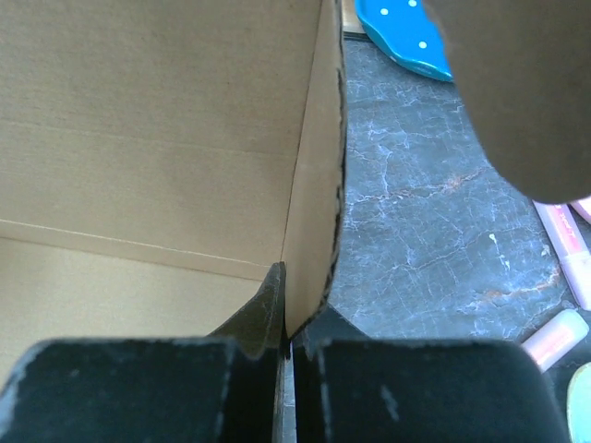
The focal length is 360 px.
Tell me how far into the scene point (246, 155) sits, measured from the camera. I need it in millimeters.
Looks like 162 millimeters.
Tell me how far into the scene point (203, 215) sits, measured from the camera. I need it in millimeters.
Looks like 204 millimeters.
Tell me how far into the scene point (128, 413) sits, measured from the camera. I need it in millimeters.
Looks like 30 millimeters.
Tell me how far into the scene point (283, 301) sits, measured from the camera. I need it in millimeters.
Looks like 104 millimeters.
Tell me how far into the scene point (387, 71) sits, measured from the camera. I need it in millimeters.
Looks like 338 millimeters.
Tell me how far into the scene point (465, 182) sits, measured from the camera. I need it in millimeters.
Looks like 316 millimeters.
